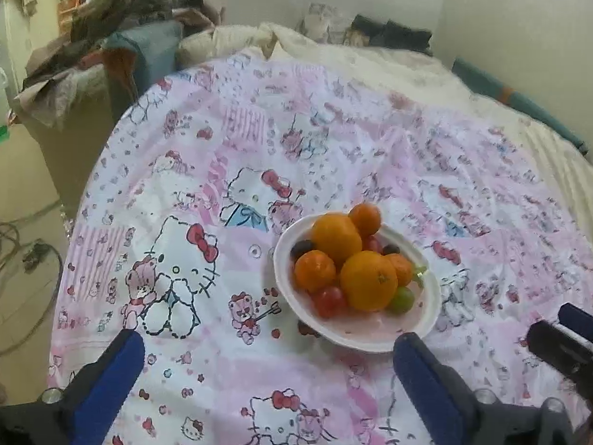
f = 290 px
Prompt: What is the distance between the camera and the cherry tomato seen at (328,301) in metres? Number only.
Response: 0.282

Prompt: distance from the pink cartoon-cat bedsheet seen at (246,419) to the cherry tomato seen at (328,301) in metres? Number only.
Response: 0.137

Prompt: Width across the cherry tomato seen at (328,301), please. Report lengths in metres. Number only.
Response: 0.031

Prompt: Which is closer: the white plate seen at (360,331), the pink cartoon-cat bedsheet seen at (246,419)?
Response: pink cartoon-cat bedsheet

